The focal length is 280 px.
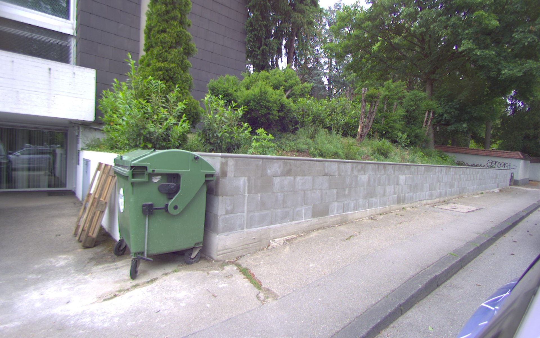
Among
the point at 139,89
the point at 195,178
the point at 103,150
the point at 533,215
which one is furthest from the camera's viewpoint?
the point at 533,215

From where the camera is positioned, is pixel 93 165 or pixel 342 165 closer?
pixel 342 165

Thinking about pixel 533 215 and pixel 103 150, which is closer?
pixel 103 150

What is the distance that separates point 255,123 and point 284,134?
1135mm

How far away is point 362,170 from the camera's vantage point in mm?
6087

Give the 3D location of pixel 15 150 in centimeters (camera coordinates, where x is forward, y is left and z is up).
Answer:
(874, 785, 45)

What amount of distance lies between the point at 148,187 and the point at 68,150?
26.9ft

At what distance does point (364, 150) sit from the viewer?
390 inches

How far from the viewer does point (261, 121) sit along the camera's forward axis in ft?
23.7

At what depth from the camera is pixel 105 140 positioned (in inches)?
277

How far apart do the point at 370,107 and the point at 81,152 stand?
9.75 metres

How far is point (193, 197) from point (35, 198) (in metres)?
6.65

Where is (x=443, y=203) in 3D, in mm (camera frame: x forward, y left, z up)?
(8627, -5480, -1127)

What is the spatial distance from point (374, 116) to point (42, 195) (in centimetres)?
1125

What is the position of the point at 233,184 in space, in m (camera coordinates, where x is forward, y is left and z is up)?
(3.92, 0.47, -0.25)

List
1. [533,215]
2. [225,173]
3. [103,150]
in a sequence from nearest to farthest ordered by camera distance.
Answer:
[225,173] → [103,150] → [533,215]

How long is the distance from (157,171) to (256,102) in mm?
3999

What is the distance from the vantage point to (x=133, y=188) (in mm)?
3103

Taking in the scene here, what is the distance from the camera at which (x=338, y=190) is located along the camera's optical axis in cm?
556

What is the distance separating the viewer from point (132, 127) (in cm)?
442

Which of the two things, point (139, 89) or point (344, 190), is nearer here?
point (139, 89)

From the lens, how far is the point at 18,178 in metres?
8.76

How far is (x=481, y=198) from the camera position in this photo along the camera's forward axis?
10427mm
